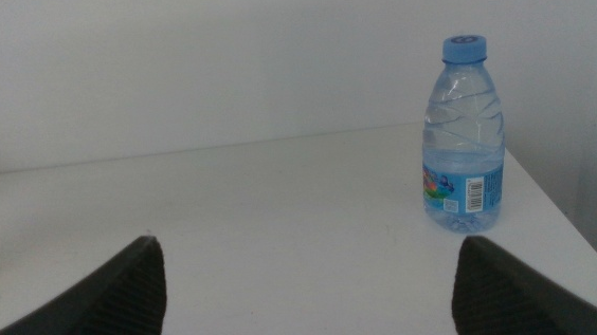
From one end to the other, the bottle is roughly 164 millimetres.
The camera sees the bottle at a depth of 380 millimetres.
